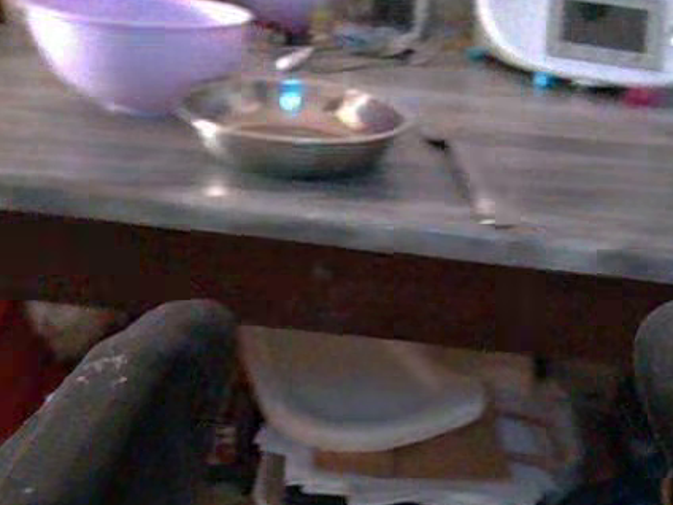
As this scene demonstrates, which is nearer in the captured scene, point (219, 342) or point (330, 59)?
point (219, 342)

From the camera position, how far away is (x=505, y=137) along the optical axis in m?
0.49

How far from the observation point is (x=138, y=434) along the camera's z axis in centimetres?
6.8

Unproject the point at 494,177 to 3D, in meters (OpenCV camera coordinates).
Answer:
(0.103, -0.048, 0.406)

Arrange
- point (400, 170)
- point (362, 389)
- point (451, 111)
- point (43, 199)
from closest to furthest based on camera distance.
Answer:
point (43, 199), point (400, 170), point (451, 111), point (362, 389)

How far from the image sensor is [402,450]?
770 mm

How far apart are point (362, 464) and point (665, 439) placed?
0.70 meters

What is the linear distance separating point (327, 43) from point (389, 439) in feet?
1.52

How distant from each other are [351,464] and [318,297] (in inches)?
17.38

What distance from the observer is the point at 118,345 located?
0.08 meters

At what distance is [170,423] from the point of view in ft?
0.25

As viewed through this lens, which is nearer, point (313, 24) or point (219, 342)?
point (219, 342)

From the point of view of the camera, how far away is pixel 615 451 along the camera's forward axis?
846 millimetres

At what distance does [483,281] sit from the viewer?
0.35 meters

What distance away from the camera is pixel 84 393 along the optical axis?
6.9 cm

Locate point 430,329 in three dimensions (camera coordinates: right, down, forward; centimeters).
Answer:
(5.8, 4.6, 37.5)

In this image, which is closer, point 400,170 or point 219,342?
point 219,342

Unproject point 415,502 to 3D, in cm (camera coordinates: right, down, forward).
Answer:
(9.6, 30.2, 74.1)

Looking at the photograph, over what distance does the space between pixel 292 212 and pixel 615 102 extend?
18.41 inches

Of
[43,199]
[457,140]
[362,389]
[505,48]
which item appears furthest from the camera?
[362,389]

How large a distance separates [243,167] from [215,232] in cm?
4.6

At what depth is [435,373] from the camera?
2.751 feet
